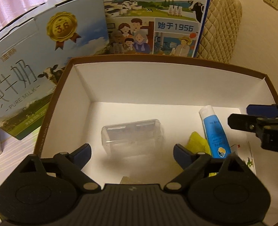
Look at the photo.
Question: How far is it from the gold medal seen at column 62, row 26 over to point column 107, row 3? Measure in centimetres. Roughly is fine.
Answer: 11 cm

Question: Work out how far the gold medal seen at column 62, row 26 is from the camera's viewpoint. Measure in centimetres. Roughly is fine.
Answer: 15 cm

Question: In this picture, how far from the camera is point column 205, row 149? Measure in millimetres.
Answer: 216 mm

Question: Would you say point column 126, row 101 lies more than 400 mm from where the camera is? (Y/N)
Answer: N

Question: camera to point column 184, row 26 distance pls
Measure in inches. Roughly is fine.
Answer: 10 in

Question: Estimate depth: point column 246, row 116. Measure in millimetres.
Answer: 123 mm

